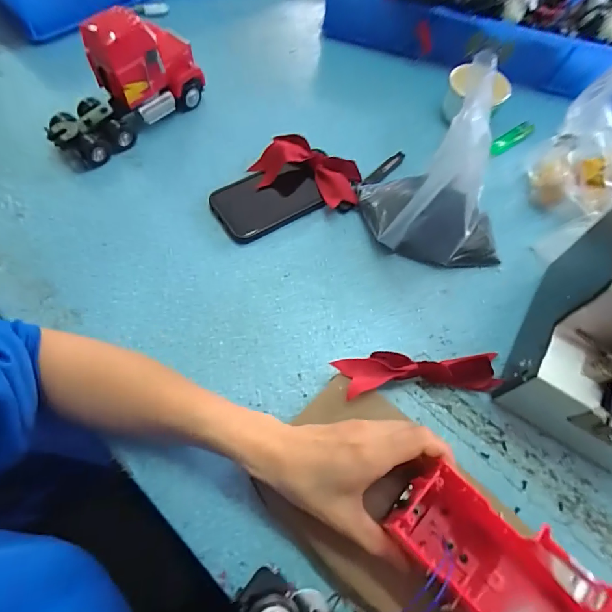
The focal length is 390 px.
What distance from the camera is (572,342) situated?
31.9 cm

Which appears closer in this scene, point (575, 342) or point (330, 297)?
point (575, 342)

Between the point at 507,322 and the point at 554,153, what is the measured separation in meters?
0.22

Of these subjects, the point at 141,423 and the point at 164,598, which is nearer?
the point at 141,423

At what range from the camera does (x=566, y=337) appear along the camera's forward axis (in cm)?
32.0

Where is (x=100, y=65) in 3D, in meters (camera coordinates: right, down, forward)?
(-0.222, -0.260, 0.423)

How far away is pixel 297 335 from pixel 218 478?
14.5 centimetres

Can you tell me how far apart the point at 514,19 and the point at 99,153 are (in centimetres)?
59.9

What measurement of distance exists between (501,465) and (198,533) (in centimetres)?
26.3

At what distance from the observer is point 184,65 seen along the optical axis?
1.585 ft

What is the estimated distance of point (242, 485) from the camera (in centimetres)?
33.5

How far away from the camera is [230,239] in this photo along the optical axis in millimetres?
438

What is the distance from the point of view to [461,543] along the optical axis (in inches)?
11.11

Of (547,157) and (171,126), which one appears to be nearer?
(547,157)

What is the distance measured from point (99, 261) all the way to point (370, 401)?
31.7 centimetres

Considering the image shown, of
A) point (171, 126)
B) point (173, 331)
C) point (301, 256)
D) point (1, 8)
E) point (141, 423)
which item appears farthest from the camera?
point (1, 8)

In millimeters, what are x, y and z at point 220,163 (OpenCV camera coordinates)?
(-106, -179, 489)

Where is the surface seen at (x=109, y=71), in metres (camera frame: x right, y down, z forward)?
(-0.213, -0.255, 0.425)

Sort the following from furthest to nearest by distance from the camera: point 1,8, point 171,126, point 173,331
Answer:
point 1,8 → point 171,126 → point 173,331

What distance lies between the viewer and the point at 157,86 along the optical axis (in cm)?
46.9

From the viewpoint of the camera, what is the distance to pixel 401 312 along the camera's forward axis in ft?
1.36

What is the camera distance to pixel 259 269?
16.74 inches

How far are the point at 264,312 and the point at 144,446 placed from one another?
0.16m
